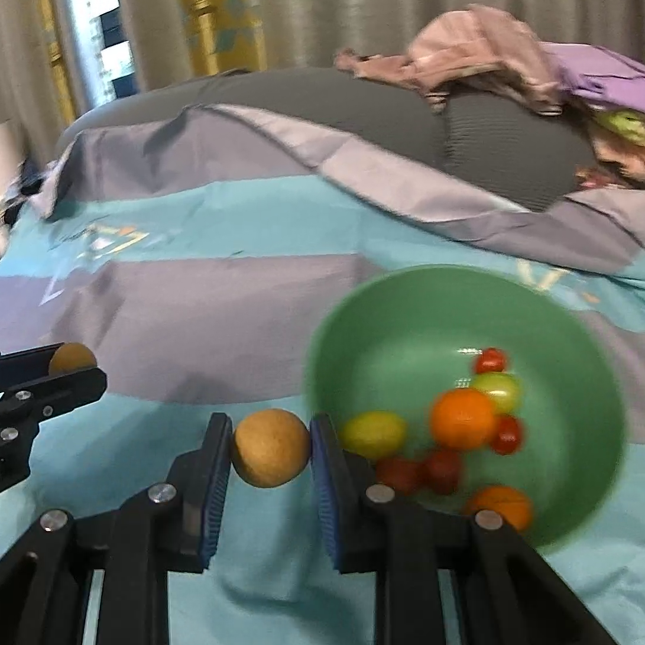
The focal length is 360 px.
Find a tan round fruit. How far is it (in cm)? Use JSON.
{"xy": [271, 447], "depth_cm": 10.8}
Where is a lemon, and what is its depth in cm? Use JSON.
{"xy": [374, 434], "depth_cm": 20.7}
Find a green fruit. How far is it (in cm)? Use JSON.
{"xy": [500, 391], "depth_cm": 21.4}
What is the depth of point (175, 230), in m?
0.492
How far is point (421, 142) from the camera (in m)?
0.466
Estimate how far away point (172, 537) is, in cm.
6.6
